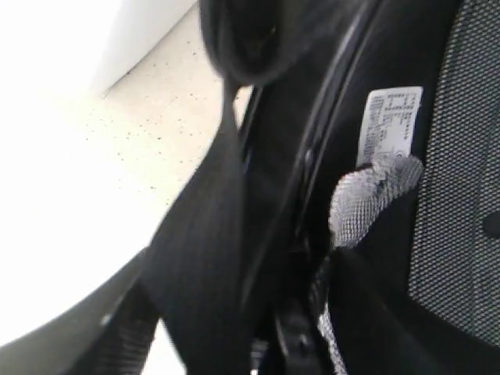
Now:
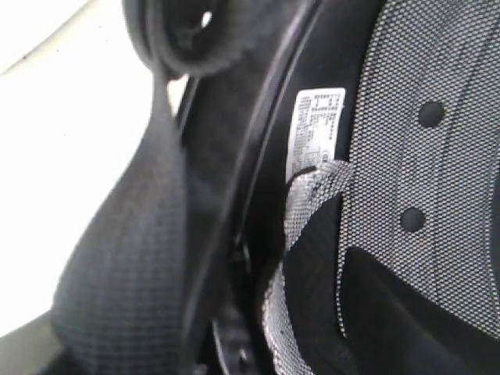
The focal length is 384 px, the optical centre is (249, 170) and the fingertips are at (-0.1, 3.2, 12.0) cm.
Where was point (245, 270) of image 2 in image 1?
[306, 260]
